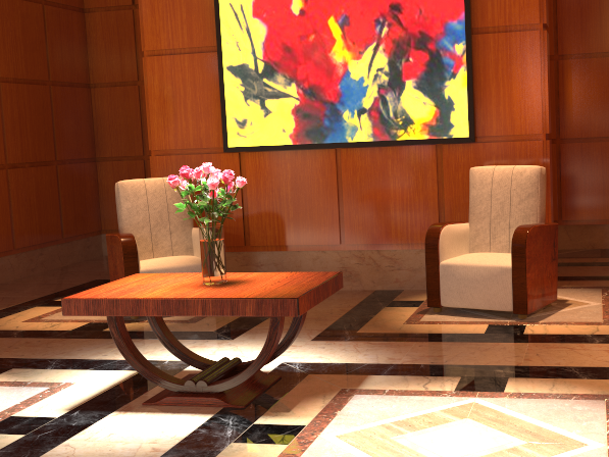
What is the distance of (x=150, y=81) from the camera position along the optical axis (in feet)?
24.5

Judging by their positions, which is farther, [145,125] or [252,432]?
[145,125]

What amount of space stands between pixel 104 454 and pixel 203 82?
414 centimetres

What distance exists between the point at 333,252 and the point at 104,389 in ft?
9.26

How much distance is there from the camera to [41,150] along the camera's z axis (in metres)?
9.21

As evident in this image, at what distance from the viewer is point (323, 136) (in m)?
6.99

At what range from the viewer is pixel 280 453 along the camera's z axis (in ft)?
11.8

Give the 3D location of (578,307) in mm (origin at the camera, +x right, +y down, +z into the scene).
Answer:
(1849, 535, 5963)

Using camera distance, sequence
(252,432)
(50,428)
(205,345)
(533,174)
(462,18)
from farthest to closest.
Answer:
(462,18)
(533,174)
(205,345)
(50,428)
(252,432)

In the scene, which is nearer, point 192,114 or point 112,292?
point 112,292

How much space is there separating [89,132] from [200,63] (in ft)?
10.3

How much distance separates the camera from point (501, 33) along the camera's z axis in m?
6.54

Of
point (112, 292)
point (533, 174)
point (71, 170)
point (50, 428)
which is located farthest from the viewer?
point (71, 170)

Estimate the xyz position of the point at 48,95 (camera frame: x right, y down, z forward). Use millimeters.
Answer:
(-2555, -1335, 9347)

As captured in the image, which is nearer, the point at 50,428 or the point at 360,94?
the point at 50,428

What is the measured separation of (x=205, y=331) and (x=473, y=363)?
6.50ft

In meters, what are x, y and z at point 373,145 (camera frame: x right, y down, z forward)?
(0.53, -0.63, 6.86)

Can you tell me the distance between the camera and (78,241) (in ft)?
32.4

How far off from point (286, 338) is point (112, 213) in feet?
19.7

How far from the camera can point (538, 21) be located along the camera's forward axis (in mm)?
6450

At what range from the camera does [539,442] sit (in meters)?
3.49

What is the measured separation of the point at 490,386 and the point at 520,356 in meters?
0.58

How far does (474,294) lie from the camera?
584 cm
